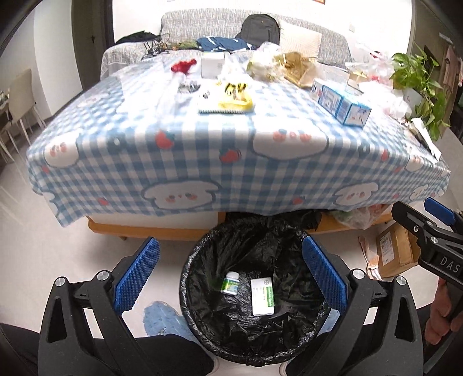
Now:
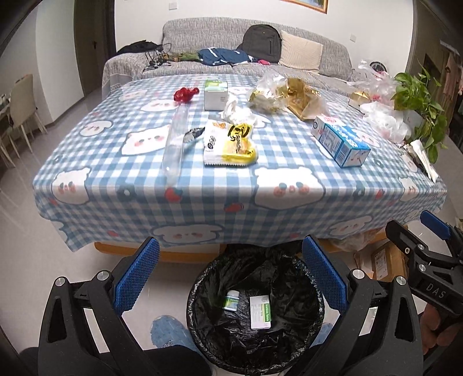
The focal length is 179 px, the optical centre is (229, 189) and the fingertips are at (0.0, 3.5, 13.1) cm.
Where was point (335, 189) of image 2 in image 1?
[339, 140]
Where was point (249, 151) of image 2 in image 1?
[245, 99]
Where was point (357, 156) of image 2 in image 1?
[358, 115]
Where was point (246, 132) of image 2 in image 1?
[243, 87]
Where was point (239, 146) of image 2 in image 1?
[235, 96]
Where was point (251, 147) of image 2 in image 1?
[247, 97]
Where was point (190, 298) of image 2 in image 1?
[183, 273]
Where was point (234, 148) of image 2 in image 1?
[230, 99]
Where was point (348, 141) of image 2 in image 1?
[348, 98]
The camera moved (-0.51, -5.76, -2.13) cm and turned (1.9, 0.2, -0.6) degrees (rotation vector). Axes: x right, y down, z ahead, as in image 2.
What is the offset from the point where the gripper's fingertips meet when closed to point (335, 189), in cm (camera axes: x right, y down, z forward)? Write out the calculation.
In image 1: (339, 140)
Lens distortion: too large to triangulate
Estimated depth ≈ 22.5 cm
Right of the camera ≈ 15.2 cm
Down from the camera ≈ -0.1 cm
From the fingertips = (right, down, depth) - fingertips = (15.2, -0.1, 22.5) - (0.0, 3.5, 13.1) = (15.2, -3.6, 9.4) cm
Between the fingers? no
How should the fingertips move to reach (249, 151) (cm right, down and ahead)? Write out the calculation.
In image 1: (245, 99)
Lens distortion: too large to triangulate
Estimated depth ≈ 23.1 cm
Right of the camera ≈ 2.6 cm
Down from the camera ≈ -5.1 cm
From the fingertips = (right, down, depth) - fingertips = (2.6, -5.1, 23.1) - (0.0, 3.5, 13.1) = (2.6, -8.6, 10.0) cm
Between the fingers? no
